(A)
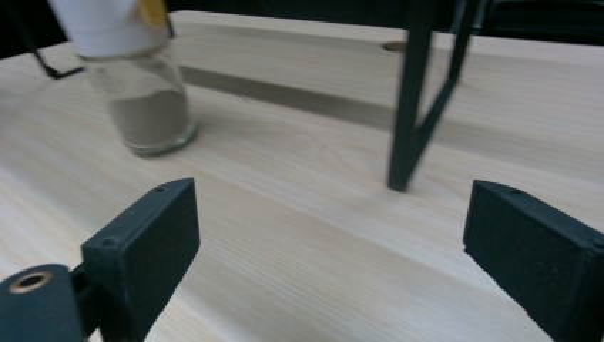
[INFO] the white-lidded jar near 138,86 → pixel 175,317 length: 11.6 cm
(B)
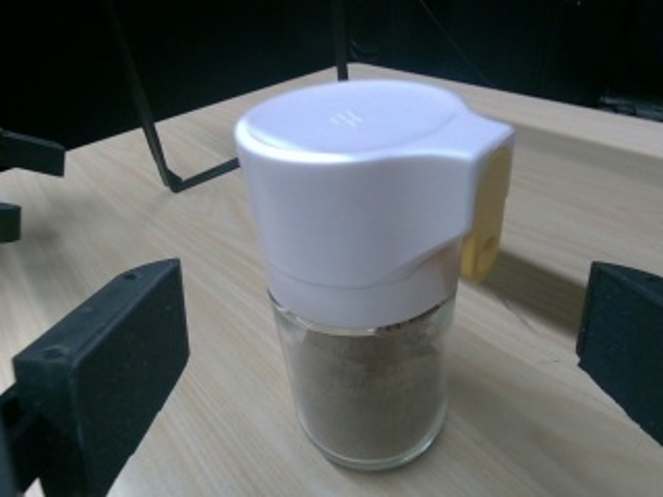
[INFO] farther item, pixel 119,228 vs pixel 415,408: pixel 119,228
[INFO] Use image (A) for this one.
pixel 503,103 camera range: 21.2 cm
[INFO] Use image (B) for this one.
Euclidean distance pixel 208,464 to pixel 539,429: 14.1 cm
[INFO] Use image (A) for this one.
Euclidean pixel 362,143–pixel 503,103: 11.2 cm
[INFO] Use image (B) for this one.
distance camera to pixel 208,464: 19.1 cm
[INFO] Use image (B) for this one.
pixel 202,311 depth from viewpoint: 27.3 cm
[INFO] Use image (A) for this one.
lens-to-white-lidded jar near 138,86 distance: 16.0 cm
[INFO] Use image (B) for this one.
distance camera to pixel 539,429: 18.6 cm
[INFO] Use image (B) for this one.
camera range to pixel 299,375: 16.6 cm
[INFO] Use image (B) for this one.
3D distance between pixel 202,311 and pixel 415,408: 15.5 cm
